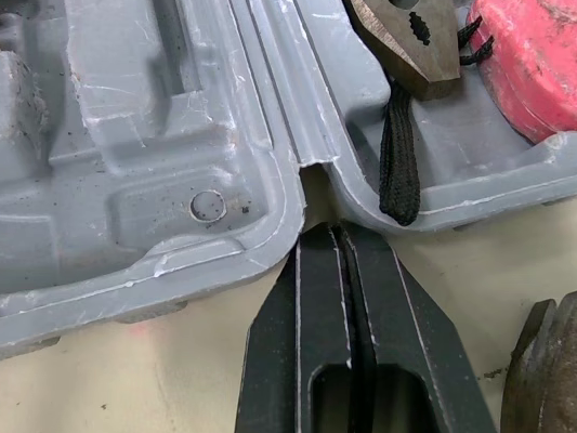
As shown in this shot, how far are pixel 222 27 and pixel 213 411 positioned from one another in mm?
87

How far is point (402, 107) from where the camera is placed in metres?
0.102

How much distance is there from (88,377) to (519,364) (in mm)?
93

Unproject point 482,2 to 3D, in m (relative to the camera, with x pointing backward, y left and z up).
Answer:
(-0.110, -0.051, 0.057)

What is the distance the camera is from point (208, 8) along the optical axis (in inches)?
4.06

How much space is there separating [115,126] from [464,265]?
0.085 metres

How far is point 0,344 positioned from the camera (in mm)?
71

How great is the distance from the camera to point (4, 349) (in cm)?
7.3

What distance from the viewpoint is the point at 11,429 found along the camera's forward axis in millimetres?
84

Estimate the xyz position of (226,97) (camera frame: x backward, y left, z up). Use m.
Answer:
(-0.099, 0.015, 0.028)

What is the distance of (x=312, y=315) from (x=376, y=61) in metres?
0.065

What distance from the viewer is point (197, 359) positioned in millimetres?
90

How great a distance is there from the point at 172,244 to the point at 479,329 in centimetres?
7.0

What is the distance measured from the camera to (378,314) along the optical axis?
0.215 ft

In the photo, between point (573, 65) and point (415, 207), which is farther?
point (573, 65)

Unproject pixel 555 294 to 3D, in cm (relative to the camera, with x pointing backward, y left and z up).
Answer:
(-9.9, -6.3, -1.9)

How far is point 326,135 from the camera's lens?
91 millimetres

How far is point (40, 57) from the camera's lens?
0.101 m

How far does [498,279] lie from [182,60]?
9.2 centimetres
